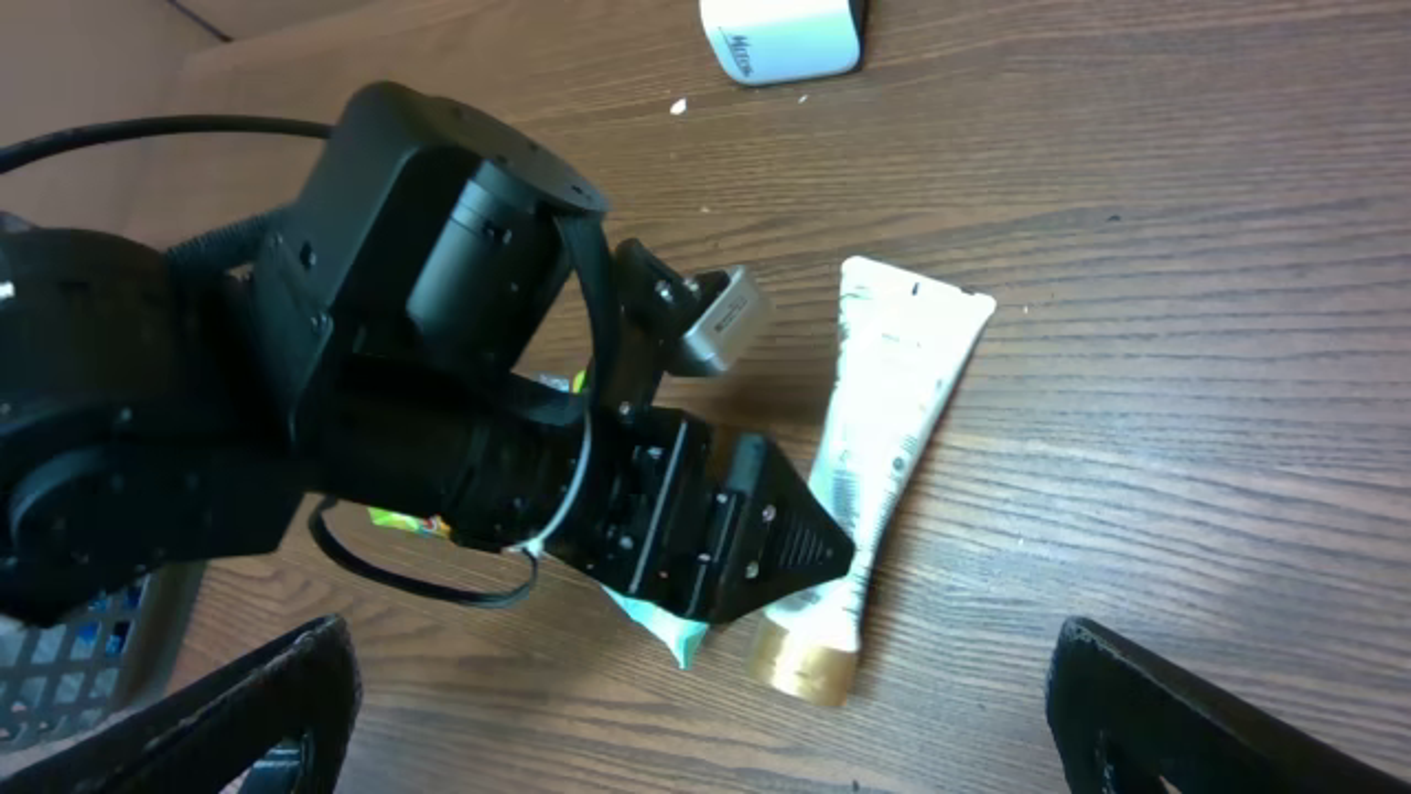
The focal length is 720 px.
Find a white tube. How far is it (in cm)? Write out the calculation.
Pixel: (913, 320)
Endpoints: (792, 693), (921, 278)
Apparent size = sqrt((921 - 792)**2 + (693 - 278)**2) = 435 px
Physical size ~ 21.0 cm
Distance = focal length * physical size / apparent size = 720 * 21.0 / 435 = 34.8 cm
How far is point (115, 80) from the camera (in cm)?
82.3
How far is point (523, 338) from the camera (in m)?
0.207
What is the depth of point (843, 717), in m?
0.345
